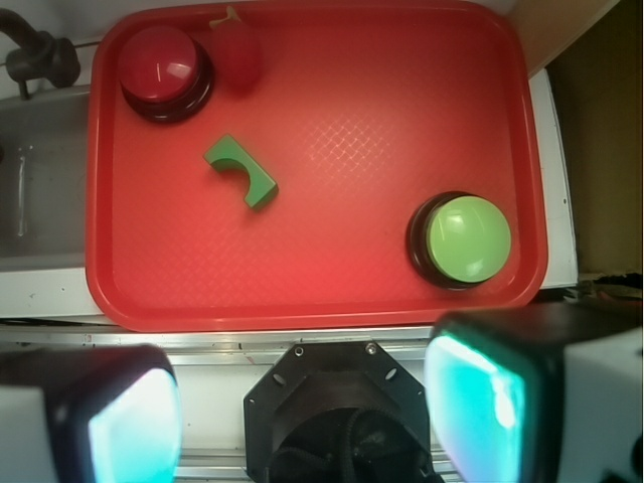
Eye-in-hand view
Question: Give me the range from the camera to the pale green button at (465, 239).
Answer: About 26 centimetres

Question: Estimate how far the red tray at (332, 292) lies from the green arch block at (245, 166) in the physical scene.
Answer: About 13 centimetres

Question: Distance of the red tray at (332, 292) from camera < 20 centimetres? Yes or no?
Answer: No

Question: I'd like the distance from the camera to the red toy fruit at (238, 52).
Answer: About 28 centimetres

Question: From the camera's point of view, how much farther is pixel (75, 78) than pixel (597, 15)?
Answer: About 11 centimetres

